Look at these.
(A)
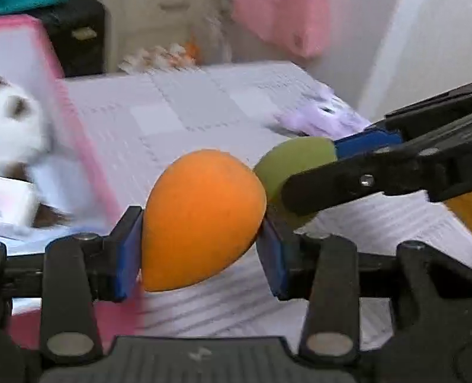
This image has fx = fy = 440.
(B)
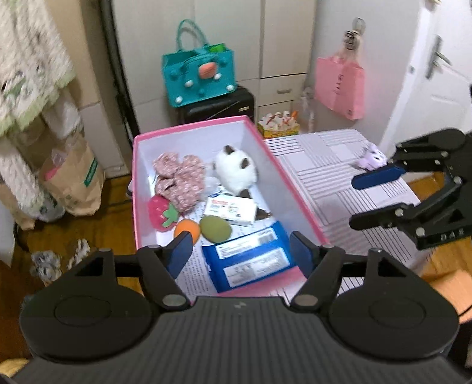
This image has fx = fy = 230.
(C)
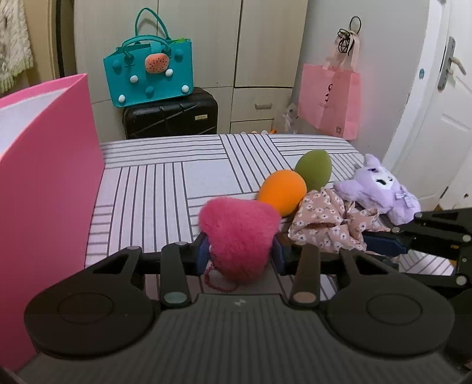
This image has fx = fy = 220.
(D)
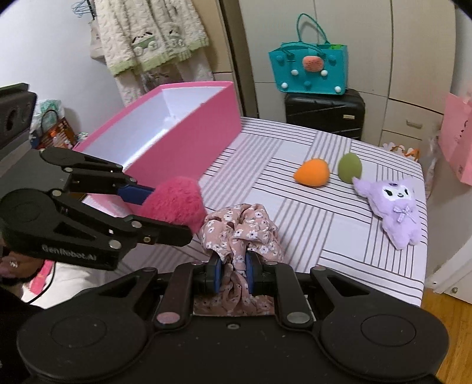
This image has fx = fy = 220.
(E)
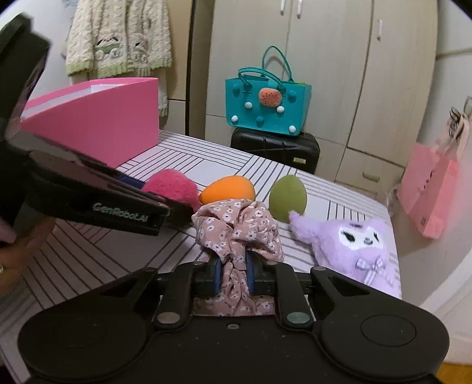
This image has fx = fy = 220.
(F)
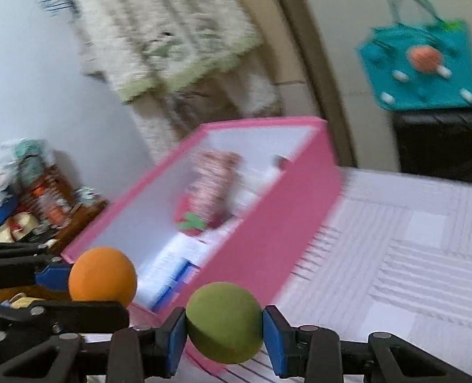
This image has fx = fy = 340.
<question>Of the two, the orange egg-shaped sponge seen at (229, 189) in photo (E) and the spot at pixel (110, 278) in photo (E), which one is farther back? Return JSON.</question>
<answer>{"result": "orange egg-shaped sponge seen at (229, 189) in photo (E)"}</answer>
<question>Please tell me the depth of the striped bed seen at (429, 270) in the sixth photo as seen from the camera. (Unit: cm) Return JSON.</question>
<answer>{"result_cm": 27}</answer>
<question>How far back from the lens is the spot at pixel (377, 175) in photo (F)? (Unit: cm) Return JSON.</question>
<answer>{"result_cm": 42}</answer>
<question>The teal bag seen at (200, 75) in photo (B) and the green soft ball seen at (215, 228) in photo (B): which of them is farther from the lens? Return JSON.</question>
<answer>{"result": "teal bag"}</answer>
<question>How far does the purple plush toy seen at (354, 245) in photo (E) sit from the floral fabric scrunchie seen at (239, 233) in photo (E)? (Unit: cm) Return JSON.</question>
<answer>{"result_cm": 9}</answer>
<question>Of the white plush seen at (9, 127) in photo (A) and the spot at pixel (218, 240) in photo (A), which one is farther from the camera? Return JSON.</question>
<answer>{"result": "white plush seen at (9, 127) in photo (A)"}</answer>
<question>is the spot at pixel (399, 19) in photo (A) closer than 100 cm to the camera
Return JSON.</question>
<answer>{"result": true}</answer>
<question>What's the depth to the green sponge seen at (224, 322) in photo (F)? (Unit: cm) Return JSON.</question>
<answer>{"result_cm": 14}</answer>
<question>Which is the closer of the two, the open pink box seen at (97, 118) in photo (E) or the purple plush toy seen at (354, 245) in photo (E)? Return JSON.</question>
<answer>{"result": "purple plush toy"}</answer>
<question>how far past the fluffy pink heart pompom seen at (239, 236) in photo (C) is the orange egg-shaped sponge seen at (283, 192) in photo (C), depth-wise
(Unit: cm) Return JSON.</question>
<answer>{"result_cm": 4}</answer>
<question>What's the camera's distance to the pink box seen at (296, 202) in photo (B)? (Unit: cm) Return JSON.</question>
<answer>{"result_cm": 27}</answer>
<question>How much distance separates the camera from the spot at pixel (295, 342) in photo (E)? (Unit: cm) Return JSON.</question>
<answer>{"result_cm": 5}</answer>
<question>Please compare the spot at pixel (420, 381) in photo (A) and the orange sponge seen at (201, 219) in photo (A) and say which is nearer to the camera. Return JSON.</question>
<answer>{"result": "spot at pixel (420, 381) in photo (A)"}</answer>
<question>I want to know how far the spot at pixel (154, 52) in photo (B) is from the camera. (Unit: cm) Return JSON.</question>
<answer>{"result_cm": 78}</answer>
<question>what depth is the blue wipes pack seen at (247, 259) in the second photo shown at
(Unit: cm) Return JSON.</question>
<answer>{"result_cm": 30}</answer>
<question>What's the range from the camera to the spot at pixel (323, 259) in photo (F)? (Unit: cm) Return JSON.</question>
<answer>{"result_cm": 34}</answer>
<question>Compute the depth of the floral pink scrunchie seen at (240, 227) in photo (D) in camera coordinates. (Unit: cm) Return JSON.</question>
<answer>{"result_cm": 15}</answer>
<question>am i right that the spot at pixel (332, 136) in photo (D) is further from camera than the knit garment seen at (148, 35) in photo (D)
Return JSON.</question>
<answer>{"result": false}</answer>
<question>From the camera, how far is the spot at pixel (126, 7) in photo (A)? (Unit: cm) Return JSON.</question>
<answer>{"result_cm": 115}</answer>
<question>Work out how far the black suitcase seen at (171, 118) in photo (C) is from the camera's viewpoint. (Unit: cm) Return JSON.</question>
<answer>{"result_cm": 70}</answer>
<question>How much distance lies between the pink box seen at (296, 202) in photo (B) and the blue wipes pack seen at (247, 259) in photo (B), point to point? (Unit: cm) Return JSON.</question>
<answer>{"result_cm": 10}</answer>
